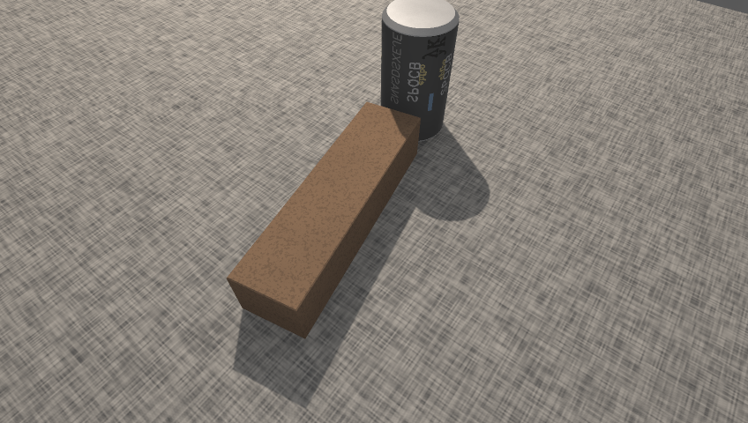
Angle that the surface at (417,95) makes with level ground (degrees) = 90
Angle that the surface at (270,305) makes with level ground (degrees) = 90
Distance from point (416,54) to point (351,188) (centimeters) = 12.7
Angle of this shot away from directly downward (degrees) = 39
